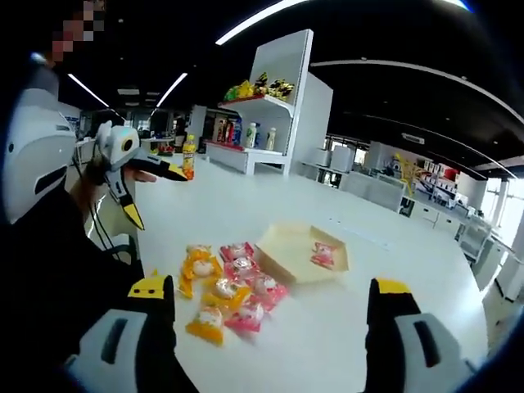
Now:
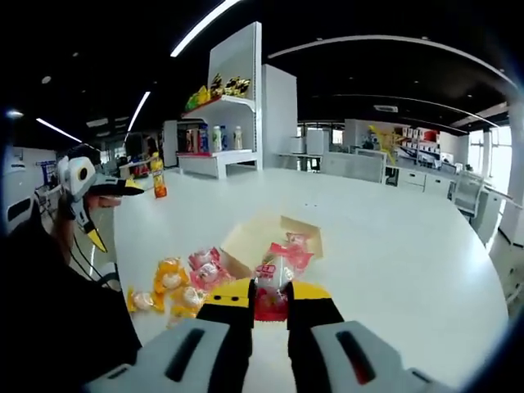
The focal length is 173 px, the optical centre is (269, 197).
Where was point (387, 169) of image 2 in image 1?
[403, 199]
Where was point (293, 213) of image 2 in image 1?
[318, 224]
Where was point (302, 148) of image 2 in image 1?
[326, 161]
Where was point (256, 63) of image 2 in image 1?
[303, 70]
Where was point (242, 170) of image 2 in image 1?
[268, 171]
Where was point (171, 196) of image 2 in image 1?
[199, 182]
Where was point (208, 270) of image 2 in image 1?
[242, 264]
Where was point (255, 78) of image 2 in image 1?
[299, 84]
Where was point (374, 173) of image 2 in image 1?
[391, 201]
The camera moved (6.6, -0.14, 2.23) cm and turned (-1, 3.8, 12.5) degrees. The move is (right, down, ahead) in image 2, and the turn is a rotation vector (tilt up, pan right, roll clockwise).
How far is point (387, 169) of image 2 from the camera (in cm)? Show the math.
Same point in image 1: (403, 199)
Lens distortion: too large to triangulate
Depth by eye: about 196.1 cm
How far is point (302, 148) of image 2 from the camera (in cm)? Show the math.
Same point in image 1: (326, 161)
Lens distortion: small
With the camera's turn undone = (326, 161) rotated by (1, -3.8, -12.5) degrees = (305, 148)
Shift in x = 305 - 302 = 3 px, too small to triangulate
Depth by eye: about 268.8 cm
